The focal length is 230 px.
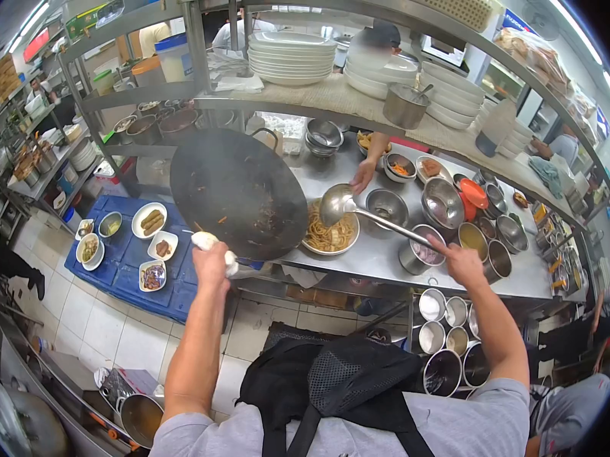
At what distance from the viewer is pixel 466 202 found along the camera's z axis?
33.86 inches

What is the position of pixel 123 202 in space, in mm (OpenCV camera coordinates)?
(-1225, -182, 1234)

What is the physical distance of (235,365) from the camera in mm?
1276

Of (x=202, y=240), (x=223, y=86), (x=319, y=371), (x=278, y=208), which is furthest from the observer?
(x=278, y=208)

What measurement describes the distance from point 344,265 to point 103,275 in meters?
1.25

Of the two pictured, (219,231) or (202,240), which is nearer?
(202,240)

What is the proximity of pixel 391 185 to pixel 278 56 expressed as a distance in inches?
28.97

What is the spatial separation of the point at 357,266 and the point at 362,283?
305mm

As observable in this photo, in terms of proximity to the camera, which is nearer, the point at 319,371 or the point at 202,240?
the point at 319,371

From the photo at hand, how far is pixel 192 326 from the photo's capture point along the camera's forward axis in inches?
13.61

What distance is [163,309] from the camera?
953 mm

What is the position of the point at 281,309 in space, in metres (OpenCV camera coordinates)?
(-0.151, 0.545, 1.503)

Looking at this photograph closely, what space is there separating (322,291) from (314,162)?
60.9 centimetres

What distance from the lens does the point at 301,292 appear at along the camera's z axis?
112.0 centimetres

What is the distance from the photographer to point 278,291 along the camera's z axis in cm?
137.1

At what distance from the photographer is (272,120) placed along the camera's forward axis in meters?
1.18

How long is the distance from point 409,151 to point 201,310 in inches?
44.72

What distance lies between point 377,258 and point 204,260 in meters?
0.60

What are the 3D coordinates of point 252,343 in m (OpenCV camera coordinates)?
(-0.328, 0.739, 1.352)

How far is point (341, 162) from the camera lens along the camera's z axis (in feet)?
3.44

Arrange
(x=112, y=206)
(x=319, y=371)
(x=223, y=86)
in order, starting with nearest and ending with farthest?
(x=319, y=371) → (x=223, y=86) → (x=112, y=206)

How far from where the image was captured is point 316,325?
1465 mm

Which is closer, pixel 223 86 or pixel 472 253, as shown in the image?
pixel 472 253
